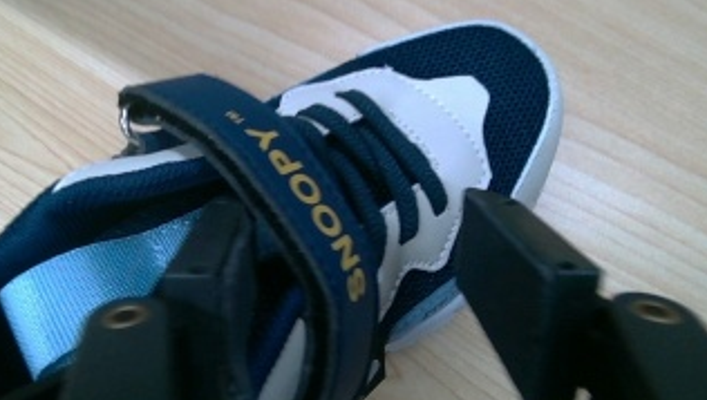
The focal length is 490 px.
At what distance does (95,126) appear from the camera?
0.616ft

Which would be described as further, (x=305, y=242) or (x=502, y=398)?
(x=502, y=398)

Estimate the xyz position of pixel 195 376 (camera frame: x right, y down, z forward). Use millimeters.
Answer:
(-24, 27, 72)

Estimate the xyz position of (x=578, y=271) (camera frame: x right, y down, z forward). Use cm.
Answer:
(3.3, 1.1, 7.5)

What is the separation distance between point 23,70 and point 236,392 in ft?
0.61

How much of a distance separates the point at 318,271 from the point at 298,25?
0.13 meters

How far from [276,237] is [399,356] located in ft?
0.34

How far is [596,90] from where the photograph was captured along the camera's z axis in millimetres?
214

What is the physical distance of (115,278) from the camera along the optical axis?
90 millimetres

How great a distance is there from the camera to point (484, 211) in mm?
94

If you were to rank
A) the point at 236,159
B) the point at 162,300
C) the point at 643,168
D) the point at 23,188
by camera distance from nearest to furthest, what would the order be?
the point at 162,300
the point at 236,159
the point at 23,188
the point at 643,168

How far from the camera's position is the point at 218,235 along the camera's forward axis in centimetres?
8.1

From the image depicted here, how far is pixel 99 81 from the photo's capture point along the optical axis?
0.19 m

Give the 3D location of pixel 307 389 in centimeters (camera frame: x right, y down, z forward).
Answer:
(-1.2, 5.0, 12.8)

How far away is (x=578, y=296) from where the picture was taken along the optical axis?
75 mm

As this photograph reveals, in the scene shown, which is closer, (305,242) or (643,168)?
(305,242)

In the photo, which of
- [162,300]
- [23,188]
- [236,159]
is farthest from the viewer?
[23,188]

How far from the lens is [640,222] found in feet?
0.66

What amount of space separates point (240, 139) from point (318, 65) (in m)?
0.12

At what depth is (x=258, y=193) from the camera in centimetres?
8.9

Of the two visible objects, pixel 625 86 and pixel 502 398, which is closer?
pixel 502 398

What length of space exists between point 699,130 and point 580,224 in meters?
0.07

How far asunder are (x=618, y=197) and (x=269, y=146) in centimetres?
16.4
